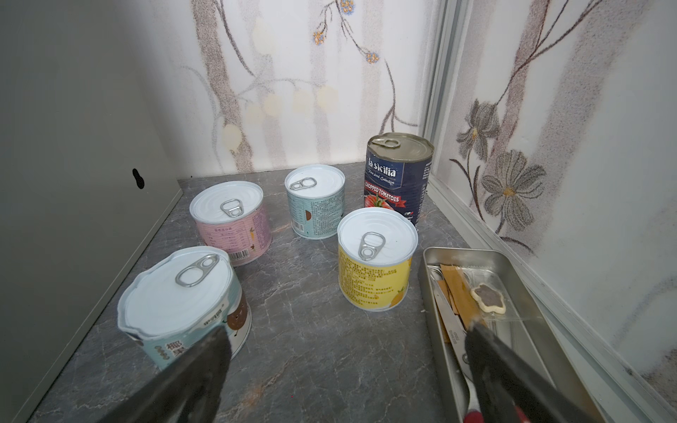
> How big is the gap between the gripper tips and the small metal tray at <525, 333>, in inches? Use a full sentence.
The small metal tray is located 8.0 inches from the end effector's fingertips.
> Along the direction of approach, how far does the light-blue can at <313, 184> lie ahead of the tips, in inches? Use a full sentence.
The fingertips would draw even with the light-blue can at <313, 184> after a forward move of 8.3 inches.
> left shift needed to align gripper with the light-blue can at <313, 184>? Write 1 for yes and 0 for no.
1
